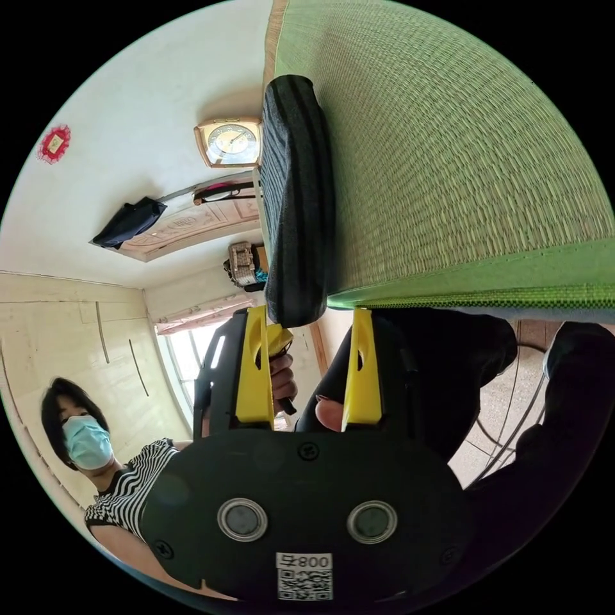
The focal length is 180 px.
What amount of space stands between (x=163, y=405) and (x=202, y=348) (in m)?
1.590

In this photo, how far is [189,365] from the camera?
3259 mm

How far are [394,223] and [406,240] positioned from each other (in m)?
0.019

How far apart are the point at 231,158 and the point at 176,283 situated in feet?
9.486

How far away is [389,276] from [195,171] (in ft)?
4.517

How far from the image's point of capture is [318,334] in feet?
10.786

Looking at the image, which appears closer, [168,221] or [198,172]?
[198,172]

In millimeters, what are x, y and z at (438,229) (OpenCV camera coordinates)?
(77, -50, 84)

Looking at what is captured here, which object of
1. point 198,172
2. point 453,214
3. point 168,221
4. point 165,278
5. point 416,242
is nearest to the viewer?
point 453,214

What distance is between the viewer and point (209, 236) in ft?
6.176

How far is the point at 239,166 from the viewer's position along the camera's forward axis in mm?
846

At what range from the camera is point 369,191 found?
0.450 ft

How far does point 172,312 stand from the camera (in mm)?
2860

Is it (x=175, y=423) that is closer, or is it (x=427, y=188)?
(x=427, y=188)

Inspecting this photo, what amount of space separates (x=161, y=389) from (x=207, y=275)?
2.603 m

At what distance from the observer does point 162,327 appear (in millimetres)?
2831

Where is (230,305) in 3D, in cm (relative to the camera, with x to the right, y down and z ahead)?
(-139.1, -12.5, 300.4)

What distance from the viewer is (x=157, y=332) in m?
2.803

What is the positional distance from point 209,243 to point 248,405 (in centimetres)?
249.6

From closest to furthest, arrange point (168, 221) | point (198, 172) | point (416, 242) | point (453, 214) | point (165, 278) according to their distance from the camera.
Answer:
point (453, 214)
point (416, 242)
point (198, 172)
point (168, 221)
point (165, 278)

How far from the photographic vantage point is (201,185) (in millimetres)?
971

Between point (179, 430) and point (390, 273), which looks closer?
point (390, 273)

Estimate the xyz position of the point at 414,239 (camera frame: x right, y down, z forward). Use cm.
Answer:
(7.2, -5.0, 10.5)
